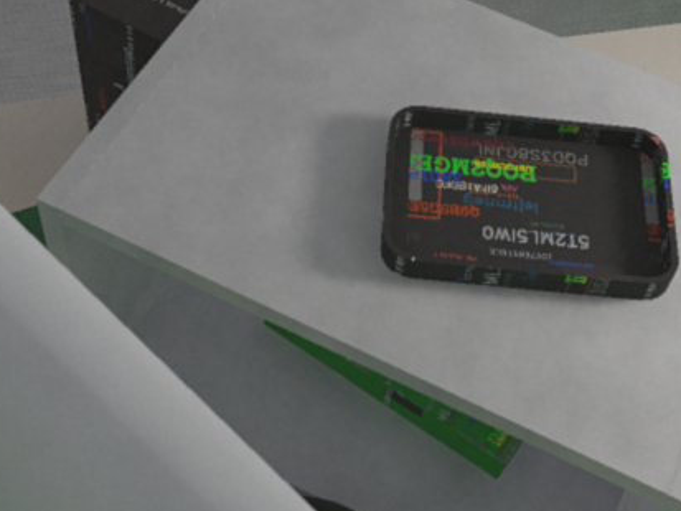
**Question:** What depth would a depth sensor at the camera report for the tray at (528, 203)? [centimetres]
**Answer:** About 79.6 centimetres

**Question:** Work out how far the point at (109, 289) is from the camera's viewpoint. [centimetres]
**Answer:** About 91.0 centimetres

**Question:** What's the as-the-crow-flies distance from the point at (167, 421) to the point at (482, 315)? [centimetres]
**Answer:** About 53.2 centimetres

**Question:** The tray at (528, 203) from the point at (142, 386), distance? [centimetres]
**Answer:** About 58.8 centimetres

